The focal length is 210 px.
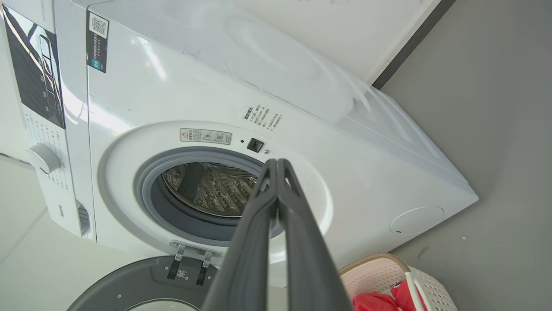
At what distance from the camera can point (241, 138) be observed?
34.4cm

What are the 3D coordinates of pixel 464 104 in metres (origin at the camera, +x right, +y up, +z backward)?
(0.500, 0.127, -0.539)

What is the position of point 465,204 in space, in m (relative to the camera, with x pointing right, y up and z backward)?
(0.399, -0.107, -0.425)

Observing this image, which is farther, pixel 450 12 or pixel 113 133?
pixel 450 12

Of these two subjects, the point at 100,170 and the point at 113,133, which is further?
the point at 100,170

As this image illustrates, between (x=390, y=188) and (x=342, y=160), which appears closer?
(x=342, y=160)

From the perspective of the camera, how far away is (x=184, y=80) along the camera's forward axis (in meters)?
0.264

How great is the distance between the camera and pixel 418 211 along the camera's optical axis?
0.436m

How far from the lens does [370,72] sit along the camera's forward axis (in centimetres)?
85.0

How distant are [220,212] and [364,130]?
1.623 feet

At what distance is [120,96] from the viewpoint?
0.920 feet

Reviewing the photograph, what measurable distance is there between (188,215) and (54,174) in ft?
0.983

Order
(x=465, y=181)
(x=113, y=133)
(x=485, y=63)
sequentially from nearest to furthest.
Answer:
(x=113, y=133)
(x=465, y=181)
(x=485, y=63)

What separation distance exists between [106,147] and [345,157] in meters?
0.389

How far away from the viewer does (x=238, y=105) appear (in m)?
0.285

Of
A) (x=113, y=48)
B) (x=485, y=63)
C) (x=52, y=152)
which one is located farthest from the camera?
(x=485, y=63)

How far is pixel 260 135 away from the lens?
33.9cm

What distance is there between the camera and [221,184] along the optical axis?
87.0 centimetres

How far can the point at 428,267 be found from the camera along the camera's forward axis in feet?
1.562

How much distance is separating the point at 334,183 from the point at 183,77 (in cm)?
29.0

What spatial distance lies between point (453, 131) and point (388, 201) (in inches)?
12.47

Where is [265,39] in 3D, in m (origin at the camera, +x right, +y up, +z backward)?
(-0.020, 0.266, -0.494)

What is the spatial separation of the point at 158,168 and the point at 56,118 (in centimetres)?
16.6
